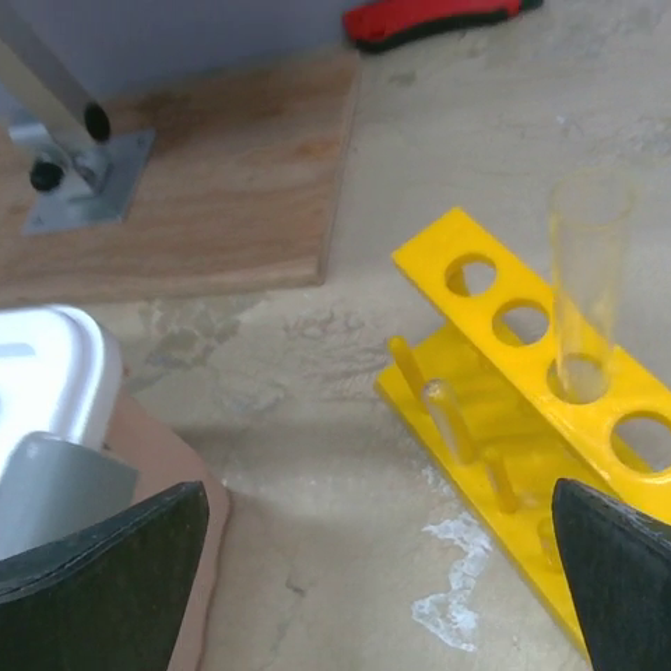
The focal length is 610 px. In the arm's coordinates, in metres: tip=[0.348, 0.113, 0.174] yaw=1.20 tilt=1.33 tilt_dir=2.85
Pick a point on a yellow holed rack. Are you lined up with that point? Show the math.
Yellow holed rack: at (510, 439)
Going straight down, the gripper lands at: (482, 606)
Error right in the image ≈ 0.023 m
Error up in the image ≈ 0.072 m
Image right, in the arm's axes = (cos(yaw), sin(yaw)) = (cos(1.20), sin(1.20)) = (0.362, 0.932)
Image up, in the arm's axes = (-sin(yaw), cos(yaw)) = (-0.932, 0.362)
Move = error right × image right + error up × image up = 0.023 × (0.362, 0.932) + 0.072 × (-0.932, 0.362) = (-0.059, 0.048) m
Target = tip + move = (0.348, 0.113) + (-0.059, 0.048) = (0.289, 0.161) m
Length of the move = √((-0.059)² + 0.048²) = 0.076 m
Lined up (within 0.02 m)? 0.076 ≥ 0.02, so no
